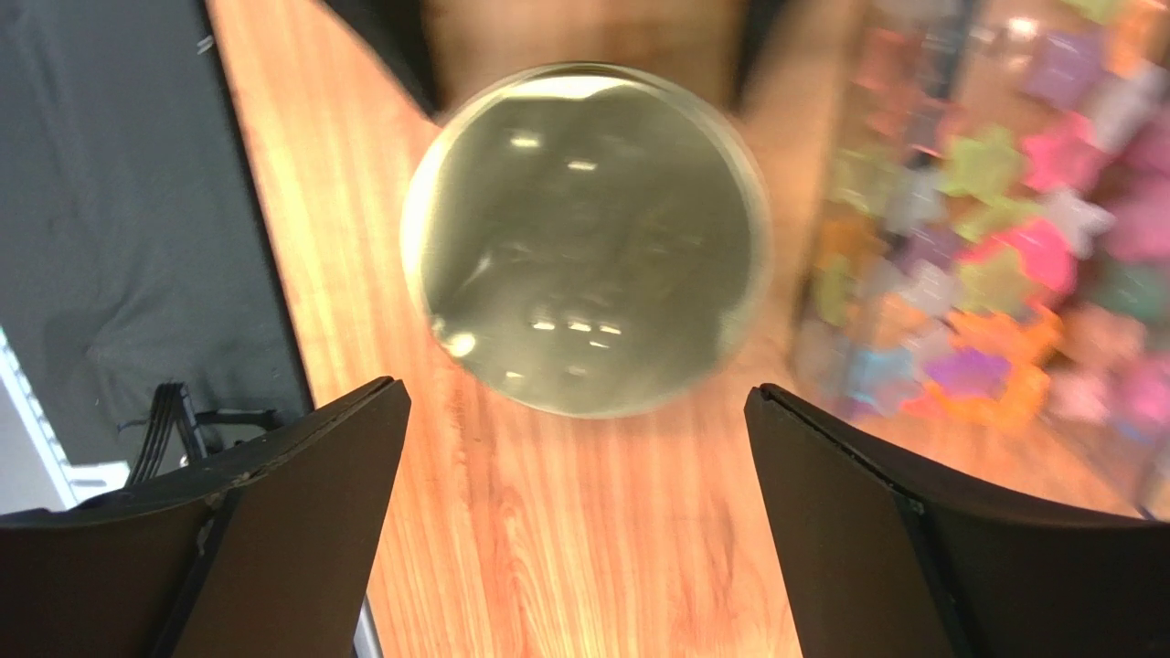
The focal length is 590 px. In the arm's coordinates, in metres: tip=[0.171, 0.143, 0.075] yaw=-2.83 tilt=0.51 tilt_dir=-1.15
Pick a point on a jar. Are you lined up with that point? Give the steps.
Jar: at (984, 313)
Spot straight below the gripper: (575, 395)
Error right in the image ≈ 0.119 m
Error up in the image ≈ 0.010 m
Image right, in the arm's axes = (cos(yaw), sin(yaw)) = (cos(-2.83), sin(-2.83)) = (-0.952, -0.307)
Image up, in the arm's axes = (-sin(yaw), cos(yaw)) = (0.307, -0.952)
Move = error right × image right + error up × image up = 0.119 × (-0.952, -0.307) + 0.010 × (0.307, -0.952) = (-0.110, -0.046) m
New position = tip + move = (0.171, 0.143) + (-0.110, -0.046) = (0.061, 0.097) m
Distance to move = √((-0.110)² + (-0.046)²) = 0.119 m
Lined up (within 0.02 m)? 0.119 ≥ 0.02, so no
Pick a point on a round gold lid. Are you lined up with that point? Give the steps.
Round gold lid: at (587, 236)
Spot straight below the gripper: (575, 395)
Error right in the image ≈ 0.003 m
Error up in the image ≈ 0.041 m
Image right, in the arm's axes = (cos(yaw), sin(yaw)) = (cos(-2.83), sin(-2.83)) = (-0.952, -0.307)
Image up, in the arm's axes = (-sin(yaw), cos(yaw)) = (0.307, -0.952)
Move = error right × image right + error up × image up = 0.003 × (-0.952, -0.307) + 0.041 × (0.307, -0.952) = (0.010, -0.040) m
New position = tip + move = (0.171, 0.143) + (0.010, -0.040) = (0.181, 0.103) m
Distance to move = √(0.010² + (-0.040)²) = 0.041 m
Lined up (within 0.02 m)? 0.041 ≥ 0.02, so no
